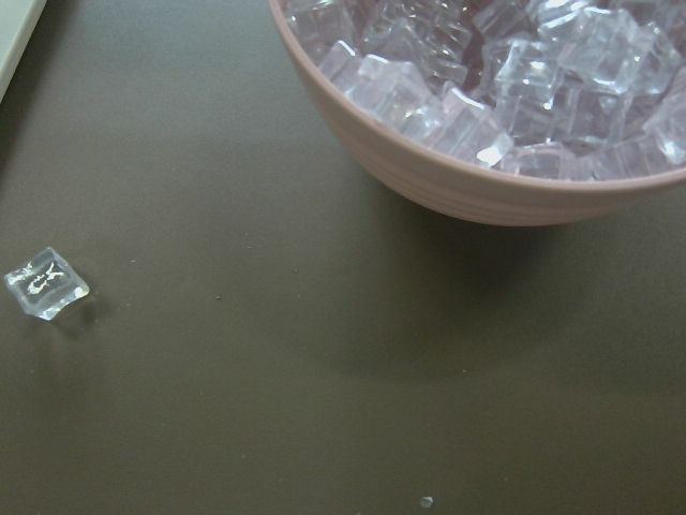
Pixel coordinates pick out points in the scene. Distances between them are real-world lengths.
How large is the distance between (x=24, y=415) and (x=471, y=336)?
199 mm

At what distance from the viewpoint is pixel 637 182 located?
0.465ft

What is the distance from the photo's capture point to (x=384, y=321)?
9.00 inches

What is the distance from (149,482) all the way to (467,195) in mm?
170

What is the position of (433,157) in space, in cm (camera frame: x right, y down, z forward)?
(2.6, -3.0, 14.5)

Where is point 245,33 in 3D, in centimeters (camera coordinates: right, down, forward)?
(-5.6, -13.1, 28.9)

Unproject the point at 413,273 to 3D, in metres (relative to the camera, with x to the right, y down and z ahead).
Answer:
(0.033, 0.006, 0.237)

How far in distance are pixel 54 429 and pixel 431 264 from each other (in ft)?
0.597

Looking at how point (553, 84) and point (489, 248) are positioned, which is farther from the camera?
point (489, 248)

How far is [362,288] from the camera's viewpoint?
234 millimetres

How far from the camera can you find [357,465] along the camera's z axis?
20.7cm

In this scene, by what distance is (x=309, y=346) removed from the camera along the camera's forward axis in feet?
0.738

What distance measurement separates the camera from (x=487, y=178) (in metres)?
0.143

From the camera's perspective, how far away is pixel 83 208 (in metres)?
0.250

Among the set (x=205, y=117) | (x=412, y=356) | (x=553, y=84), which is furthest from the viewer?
(x=205, y=117)

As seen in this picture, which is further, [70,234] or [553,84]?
[70,234]

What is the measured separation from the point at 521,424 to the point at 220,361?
134 mm

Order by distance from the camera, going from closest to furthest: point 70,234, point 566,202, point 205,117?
point 566,202 < point 70,234 < point 205,117

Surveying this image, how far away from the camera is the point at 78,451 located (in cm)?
20.9

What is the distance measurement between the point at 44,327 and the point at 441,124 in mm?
196

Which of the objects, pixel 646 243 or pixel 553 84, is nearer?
pixel 553 84

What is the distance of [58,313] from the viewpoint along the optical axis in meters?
0.230

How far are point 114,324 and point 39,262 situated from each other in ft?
0.146
